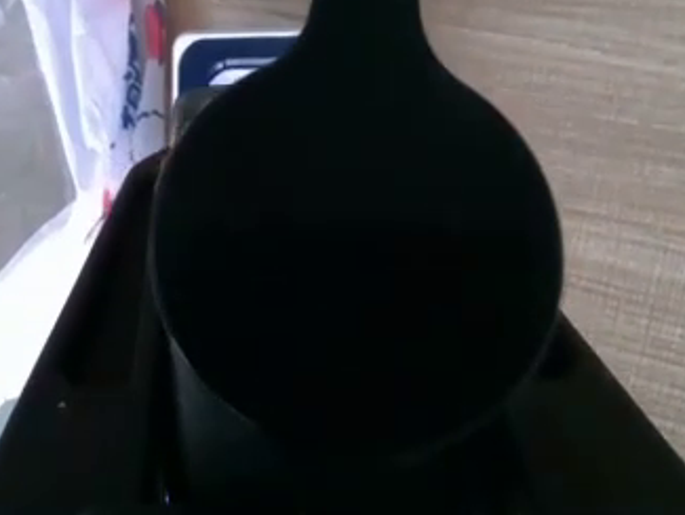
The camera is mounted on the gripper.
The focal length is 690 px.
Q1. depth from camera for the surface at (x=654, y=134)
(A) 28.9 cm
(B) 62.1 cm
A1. (A) 28.9 cm

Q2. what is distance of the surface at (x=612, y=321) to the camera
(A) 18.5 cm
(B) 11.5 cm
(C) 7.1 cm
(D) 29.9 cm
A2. (D) 29.9 cm

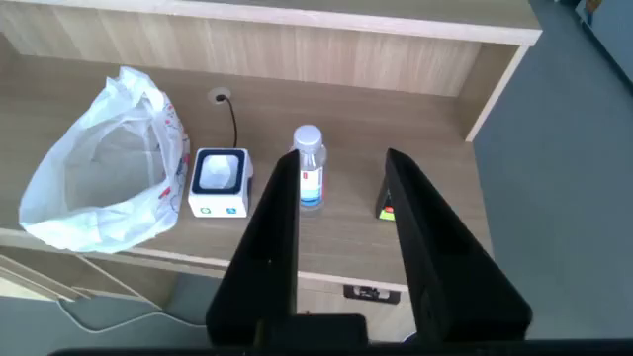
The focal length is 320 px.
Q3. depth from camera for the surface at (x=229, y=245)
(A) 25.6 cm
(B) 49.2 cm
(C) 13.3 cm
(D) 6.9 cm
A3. (B) 49.2 cm

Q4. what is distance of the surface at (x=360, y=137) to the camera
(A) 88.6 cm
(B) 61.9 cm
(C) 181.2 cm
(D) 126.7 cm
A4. (B) 61.9 cm

